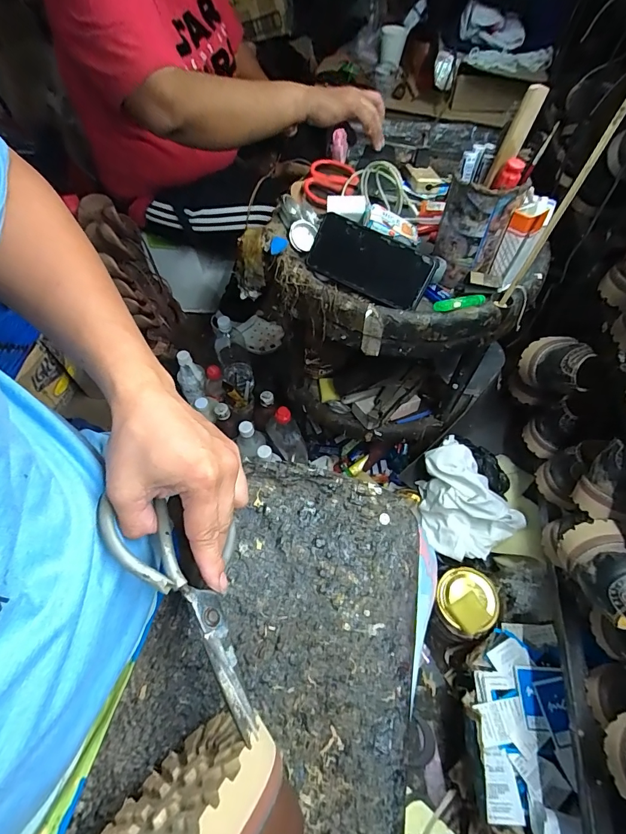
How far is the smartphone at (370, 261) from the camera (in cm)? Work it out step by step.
Edge pixels: (314, 239), (425, 290)
Physical size across the view ≈ 16.1 cm
Size in the image = √((425 - 314)² + (290 - 239)²) = 122 px
Focal length ≈ 390 px
Depth = focal length · physical size / size in the image = 390 · 16.1 / 122 = 51.5 cm
